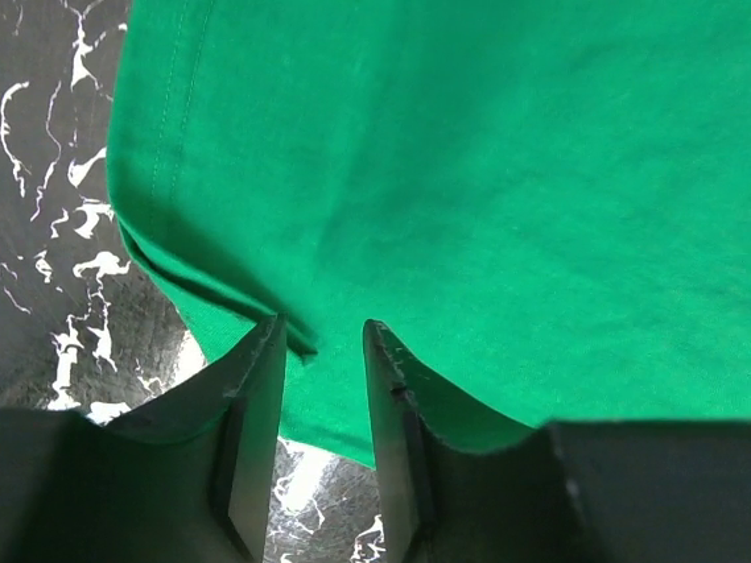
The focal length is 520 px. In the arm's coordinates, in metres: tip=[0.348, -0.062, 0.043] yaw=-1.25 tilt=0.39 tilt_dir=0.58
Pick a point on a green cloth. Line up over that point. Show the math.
Green cloth: pixel (477, 148)
Where the gripper would land: (335, 279)
Error right in the image ~ 0.041 m
Error up in the image ~ 0.048 m
Image right, in the arm's axes = (cos(yaw), sin(yaw)) = (cos(-1.25), sin(-1.25)) = (0.315, -0.949)
Image up, in the arm's axes = (-sin(yaw), cos(yaw)) = (0.949, 0.315)
Move = error right * image right + error up * image up = 0.041 * (0.315, -0.949) + 0.048 * (0.949, 0.315) = (0.058, -0.024) m
Goal = tip + move = (0.348, -0.062) + (0.058, -0.024) = (0.406, -0.086) m
Length of the move = sqrt(0.058**2 + (-0.024)**2) = 0.063 m
Lined up to begin with (within 0.02 m)? 0.063 >= 0.02, so no
